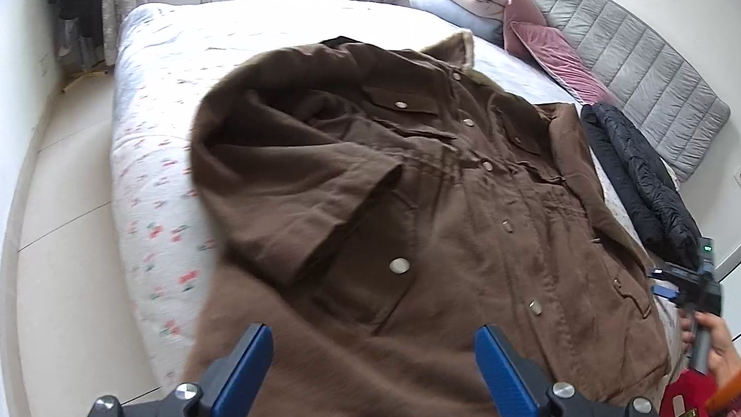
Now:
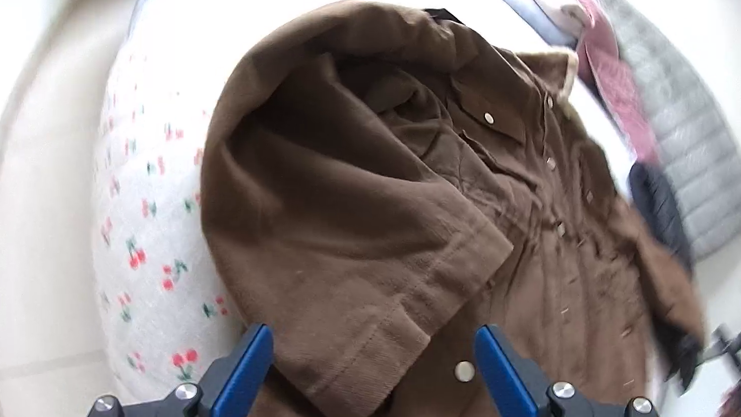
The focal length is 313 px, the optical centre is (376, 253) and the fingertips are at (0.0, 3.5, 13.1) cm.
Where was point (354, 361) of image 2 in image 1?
[284, 236]
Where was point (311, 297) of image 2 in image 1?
[260, 214]
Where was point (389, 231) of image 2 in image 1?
[308, 174]
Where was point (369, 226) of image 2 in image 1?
[295, 174]
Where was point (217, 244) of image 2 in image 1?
[205, 196]
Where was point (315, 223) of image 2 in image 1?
[263, 182]
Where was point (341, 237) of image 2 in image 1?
[279, 185]
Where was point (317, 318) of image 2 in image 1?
[264, 221]
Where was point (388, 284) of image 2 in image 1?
[310, 201]
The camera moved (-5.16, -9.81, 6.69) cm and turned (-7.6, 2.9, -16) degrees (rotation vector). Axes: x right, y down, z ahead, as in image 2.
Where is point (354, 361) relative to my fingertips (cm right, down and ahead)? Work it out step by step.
Match in image 1: (284, 236)
Lens distortion: small
Corrected for the turn = (284, 236) rotated by (7.6, -2.9, 16) degrees = (279, 166)
Parallax in y = 166 - 361 = -195 px
Pixels from centre = 166 - 253 = -87 px
Depth = (focal length · move down - pixels from centre · move ahead) / parallax = (313 · (-9.81) - (-87) · 6.69) / (-195) = (-3070.53 - (-582.03)) / (-195) = -2488.5 / (-195) = 12.8 cm
Right of the camera ≈ -1.0 cm
Down from the camera ≈ 4.6 cm
Offset = (right, down, depth) - fingertips = (-1.0, 4.6, 12.8) - (0.0, 3.5, 13.1) = (-1.0, 1.1, -0.3) cm
Would closing now pinch that exact spot? maybe
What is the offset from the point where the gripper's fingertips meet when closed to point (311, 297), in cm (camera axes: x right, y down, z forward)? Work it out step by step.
Match in image 1: (260, 214)
Lens distortion: small
Corrected for the turn = (260, 214) rotated by (7.6, -2.9, 16) degrees = (260, 135)
Parallax in y = 135 - 297 = -162 px
Pixels from centre = 135 - 253 = -118 px
Depth = (focal length · move down - pixels from centre · move ahead) / parallax = (313 · (-9.81) - (-118) · 6.69) / (-162) = (-3070.53 - (-789.42)) / (-162) = -2281.11 / (-162) = 14.1 cm
Right of the camera = (x - centre x) · depth / focal length = (311 - 376) · 14.1 / 313 = -2.9 cm
Down from the camera = (y - centre y) · depth / focal length = (297 - 253) · 14.1 / 313 = 2.0 cm
Offset = (right, down, depth) - fingertips = (-2.9, 2.0, 14.1) - (0.0, 3.5, 13.1) = (-2.9, -1.5, 1.0) cm
Would closing now pinch that exact spot? maybe
